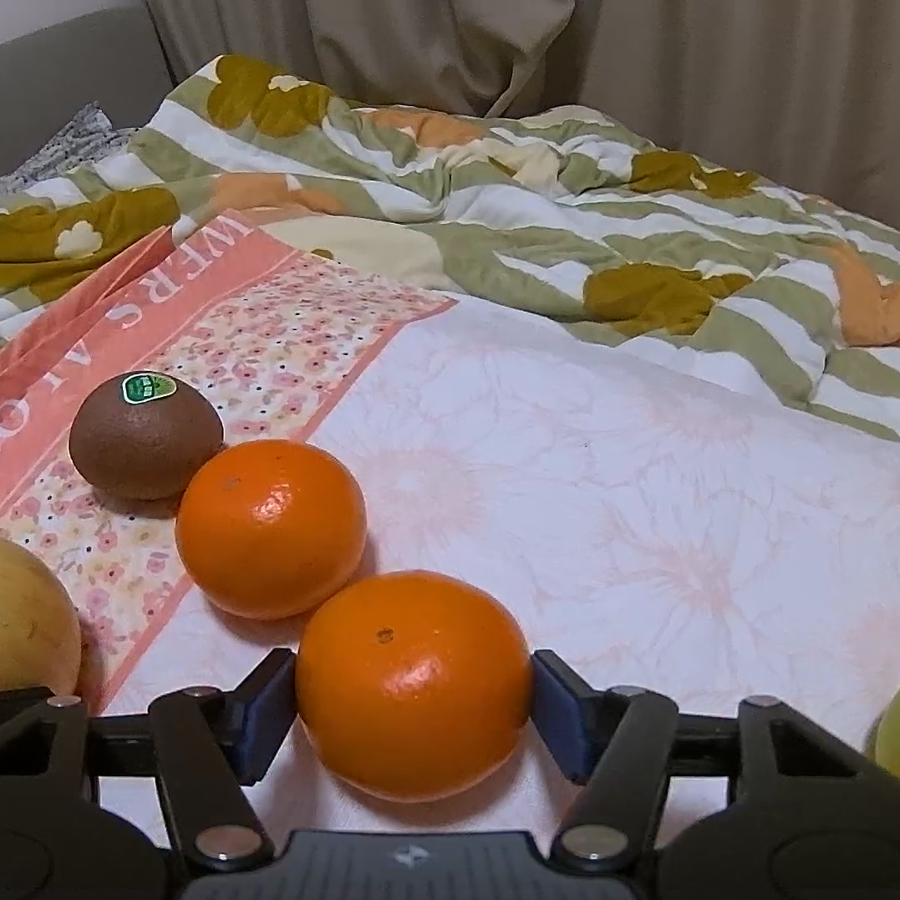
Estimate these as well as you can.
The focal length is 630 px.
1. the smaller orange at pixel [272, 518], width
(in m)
My estimate is 0.058m.
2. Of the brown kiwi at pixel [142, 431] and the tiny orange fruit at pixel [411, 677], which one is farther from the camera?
The brown kiwi is farther.
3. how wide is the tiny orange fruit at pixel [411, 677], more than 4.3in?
No.
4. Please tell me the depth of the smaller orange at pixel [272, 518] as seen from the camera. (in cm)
Roughly 17.2cm from the viewpoint.
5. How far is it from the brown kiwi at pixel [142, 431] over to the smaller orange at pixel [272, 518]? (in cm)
7.5cm or so.
